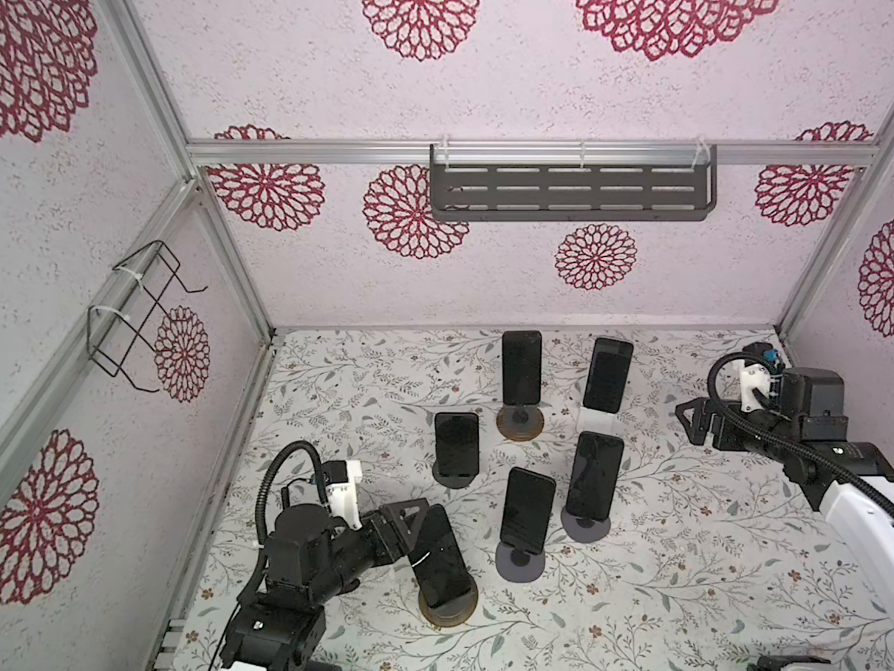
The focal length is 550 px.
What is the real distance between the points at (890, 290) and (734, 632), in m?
0.647
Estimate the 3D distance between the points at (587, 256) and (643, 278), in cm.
14.4
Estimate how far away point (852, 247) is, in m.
1.070
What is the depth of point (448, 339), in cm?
122.6
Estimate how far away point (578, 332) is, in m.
1.241
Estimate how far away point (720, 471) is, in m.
1.013
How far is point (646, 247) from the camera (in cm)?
113.5
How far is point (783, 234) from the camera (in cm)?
110.7
